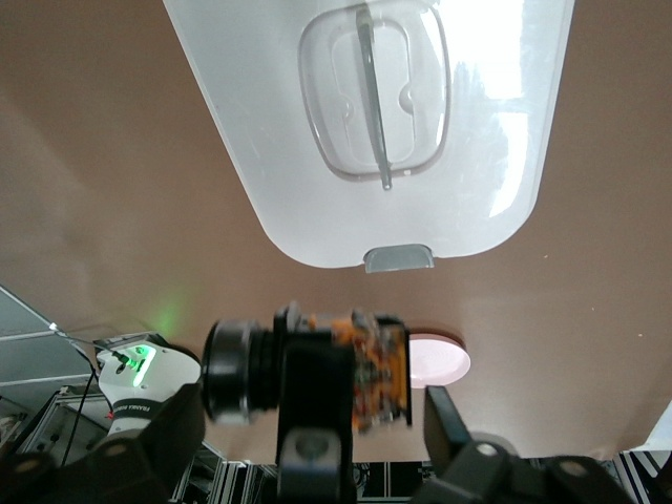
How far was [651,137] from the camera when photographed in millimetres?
445

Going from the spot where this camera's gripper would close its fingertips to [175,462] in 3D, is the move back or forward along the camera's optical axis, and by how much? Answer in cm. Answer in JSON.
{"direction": "back", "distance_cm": 3.6}

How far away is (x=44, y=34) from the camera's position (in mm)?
402

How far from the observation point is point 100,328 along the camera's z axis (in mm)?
792

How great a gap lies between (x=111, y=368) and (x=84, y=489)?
32.97 inches

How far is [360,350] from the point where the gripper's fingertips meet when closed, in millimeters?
31

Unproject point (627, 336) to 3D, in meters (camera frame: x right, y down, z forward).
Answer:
(0.511, 0.142, 0.715)

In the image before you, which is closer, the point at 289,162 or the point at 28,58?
the point at 289,162

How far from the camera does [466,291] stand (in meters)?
0.648

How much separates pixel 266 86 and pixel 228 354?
0.187m

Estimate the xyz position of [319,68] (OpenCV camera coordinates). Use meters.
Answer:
(-0.013, -0.121, 0.262)

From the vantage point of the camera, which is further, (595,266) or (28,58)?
(595,266)

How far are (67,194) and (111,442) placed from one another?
0.554 m

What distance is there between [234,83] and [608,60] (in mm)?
359

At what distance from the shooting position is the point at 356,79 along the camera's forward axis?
0.265 meters

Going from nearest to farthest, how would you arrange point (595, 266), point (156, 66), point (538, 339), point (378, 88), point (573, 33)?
point (378, 88)
point (573, 33)
point (156, 66)
point (595, 266)
point (538, 339)

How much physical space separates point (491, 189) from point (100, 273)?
0.626 m

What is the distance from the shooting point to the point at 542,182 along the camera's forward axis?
1.621ft

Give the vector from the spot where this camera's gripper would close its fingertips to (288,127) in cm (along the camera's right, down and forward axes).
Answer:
(-2.6, -15.5, 12.8)

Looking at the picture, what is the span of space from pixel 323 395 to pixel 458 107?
8.48 inches

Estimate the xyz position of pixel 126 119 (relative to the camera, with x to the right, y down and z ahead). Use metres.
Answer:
(-0.244, -0.158, 0.463)

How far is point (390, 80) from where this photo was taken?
26.5 centimetres

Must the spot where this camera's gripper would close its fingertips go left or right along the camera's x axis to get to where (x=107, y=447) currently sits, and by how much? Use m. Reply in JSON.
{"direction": "left", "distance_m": 0.050}

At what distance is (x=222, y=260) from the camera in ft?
2.061

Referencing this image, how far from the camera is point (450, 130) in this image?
289mm

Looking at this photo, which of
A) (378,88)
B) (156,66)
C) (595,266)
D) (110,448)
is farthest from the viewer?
(595,266)

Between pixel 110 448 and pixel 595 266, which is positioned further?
pixel 595 266
